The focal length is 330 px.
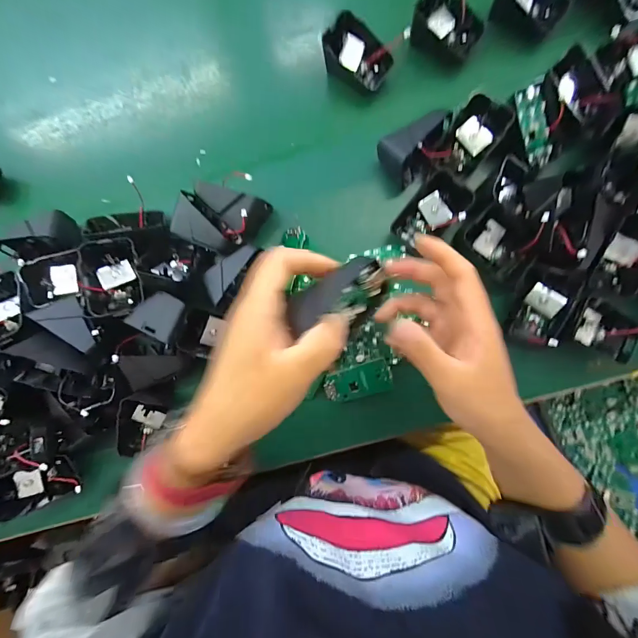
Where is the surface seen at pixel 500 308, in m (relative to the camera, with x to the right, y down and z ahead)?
(0.173, -0.010, 0.313)

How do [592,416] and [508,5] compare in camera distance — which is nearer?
[508,5]

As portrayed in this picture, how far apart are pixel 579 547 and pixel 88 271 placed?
454mm

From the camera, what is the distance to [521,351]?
31.5 cm

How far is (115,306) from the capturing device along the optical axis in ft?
0.95

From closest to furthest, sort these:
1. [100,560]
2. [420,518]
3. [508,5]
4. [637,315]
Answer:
[100,560]
[420,518]
[637,315]
[508,5]

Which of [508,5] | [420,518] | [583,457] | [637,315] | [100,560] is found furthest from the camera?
[583,457]

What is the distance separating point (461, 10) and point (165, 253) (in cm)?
37.1

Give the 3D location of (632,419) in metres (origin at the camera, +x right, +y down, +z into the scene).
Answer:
(0.550, 0.176, 0.577)

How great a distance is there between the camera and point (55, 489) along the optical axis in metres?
0.31

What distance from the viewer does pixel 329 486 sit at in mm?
273

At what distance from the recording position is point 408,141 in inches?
11.39

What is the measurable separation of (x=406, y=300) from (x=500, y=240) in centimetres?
12.1

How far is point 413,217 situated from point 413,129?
7.6 cm

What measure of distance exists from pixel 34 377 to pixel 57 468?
0.10 metres

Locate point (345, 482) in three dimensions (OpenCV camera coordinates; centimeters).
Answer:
(2.4, 14.4, 29.0)

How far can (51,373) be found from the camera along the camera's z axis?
0.984 ft

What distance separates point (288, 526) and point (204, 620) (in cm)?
6.4

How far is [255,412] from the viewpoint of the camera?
0.19 metres

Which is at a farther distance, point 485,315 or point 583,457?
point 583,457

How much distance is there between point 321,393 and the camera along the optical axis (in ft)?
1.05

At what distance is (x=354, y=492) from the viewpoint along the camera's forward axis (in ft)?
0.89

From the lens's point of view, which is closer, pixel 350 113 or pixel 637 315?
pixel 637 315
